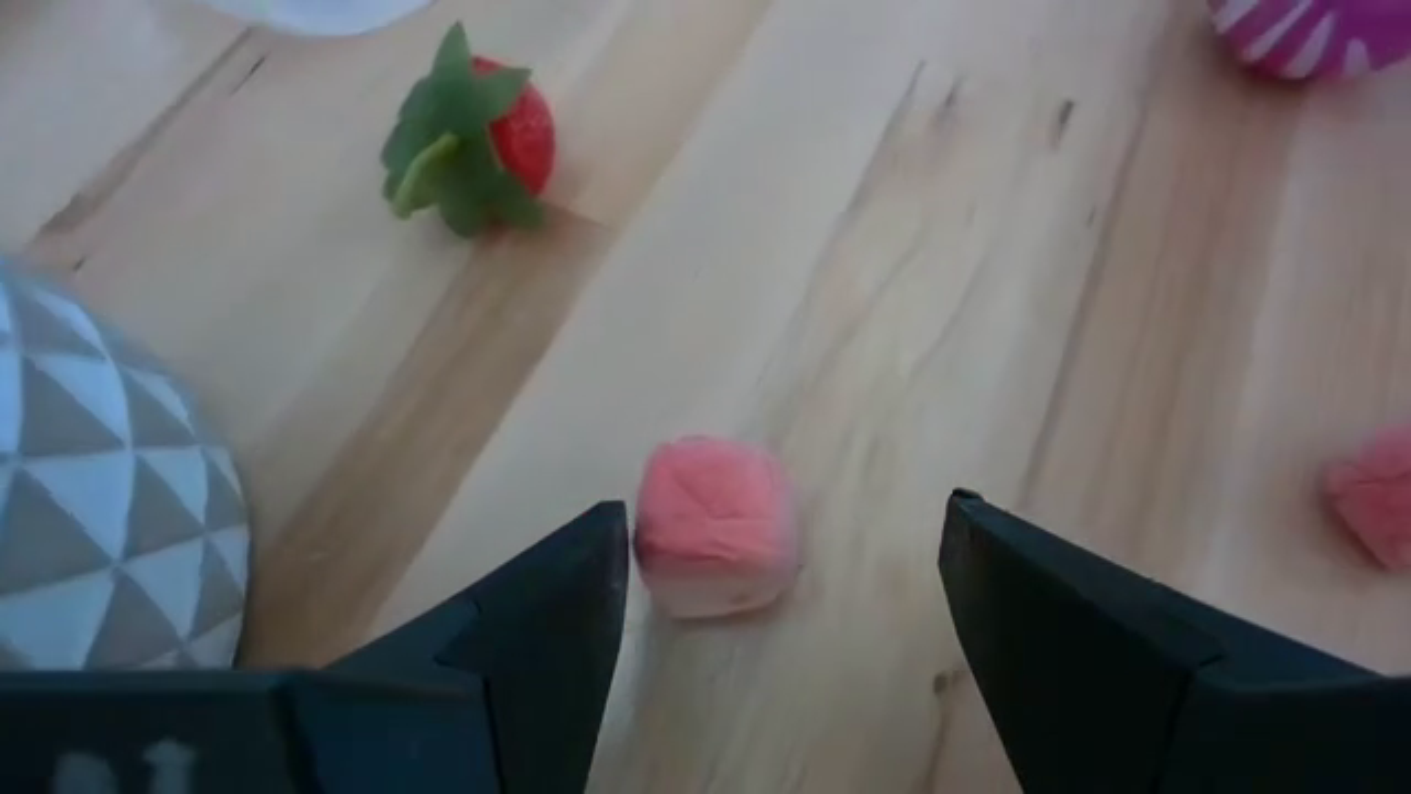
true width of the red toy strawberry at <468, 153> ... 0.032m
